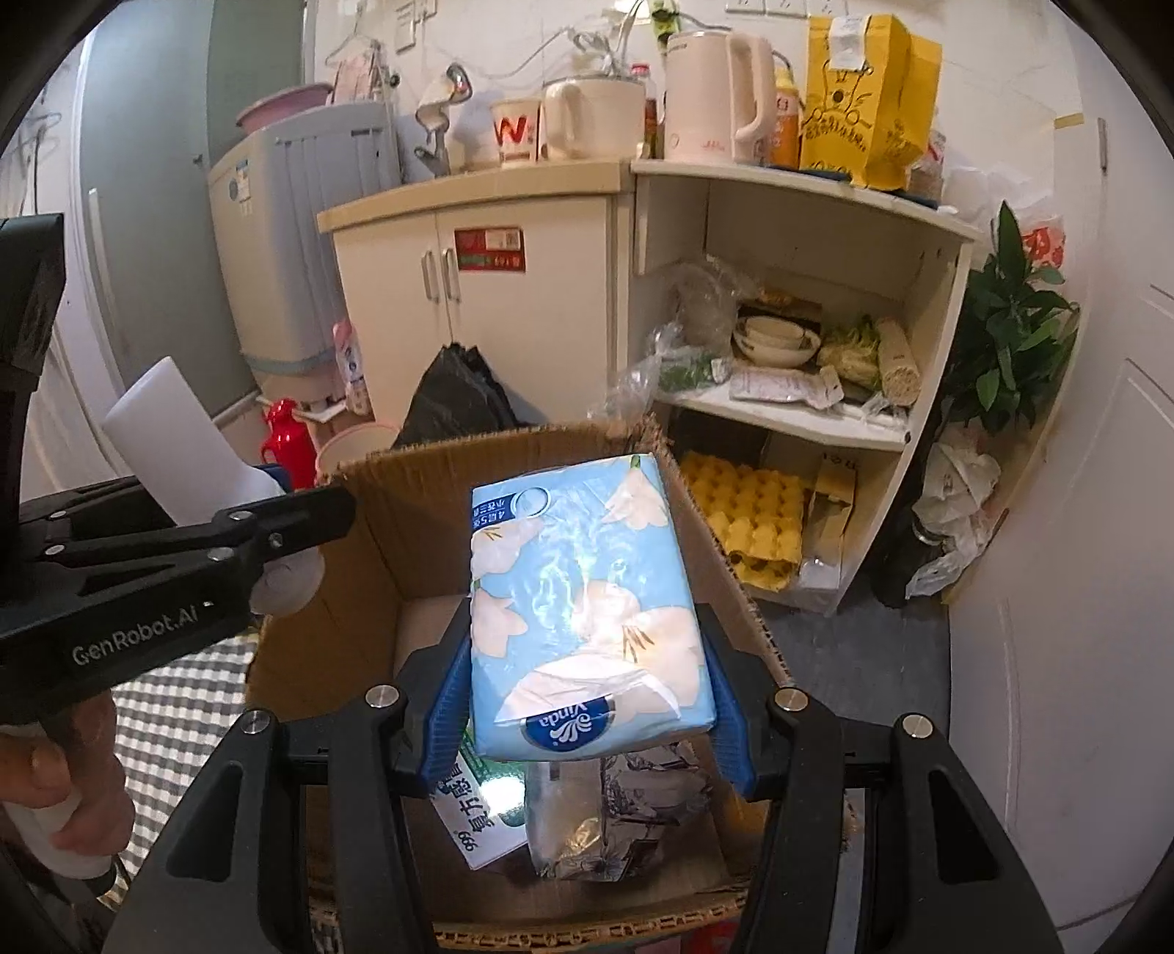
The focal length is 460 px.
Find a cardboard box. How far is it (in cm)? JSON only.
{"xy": [434, 529], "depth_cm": 32.3}
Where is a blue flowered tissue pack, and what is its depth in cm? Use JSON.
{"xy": [587, 609], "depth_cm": 9.6}
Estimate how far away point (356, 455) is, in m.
1.07
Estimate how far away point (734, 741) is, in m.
0.07
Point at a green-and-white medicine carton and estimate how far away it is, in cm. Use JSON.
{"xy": [487, 803], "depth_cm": 17.4}
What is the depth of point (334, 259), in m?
0.89
